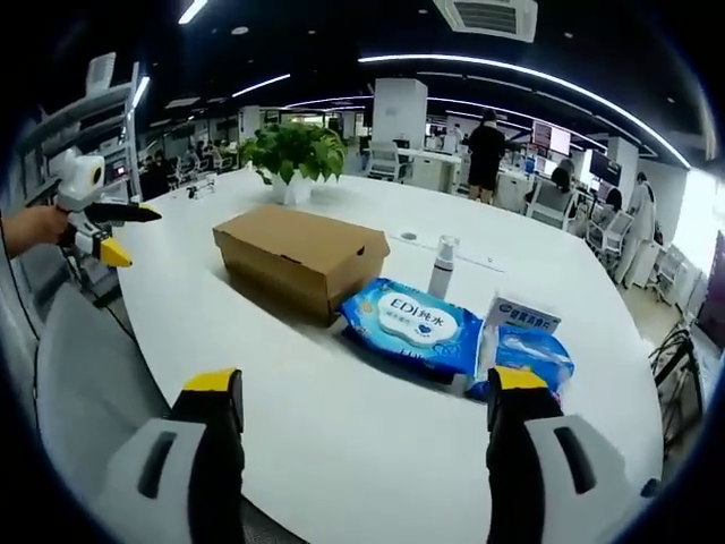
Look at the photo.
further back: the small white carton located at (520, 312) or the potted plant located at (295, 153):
potted plant
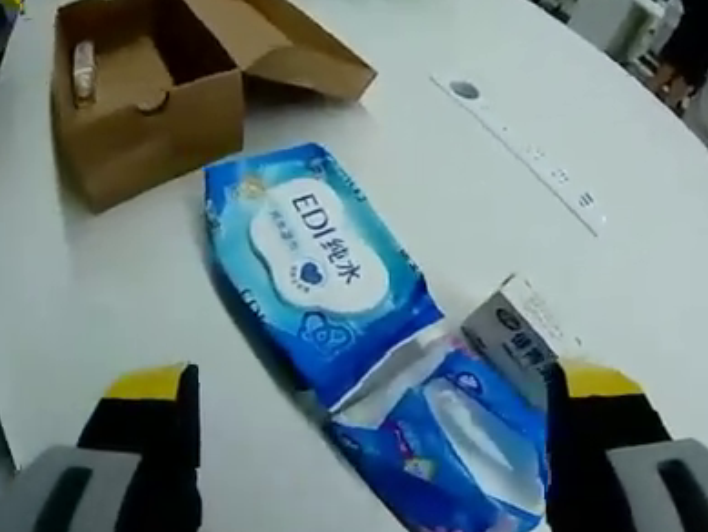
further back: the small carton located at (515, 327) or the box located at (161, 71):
box
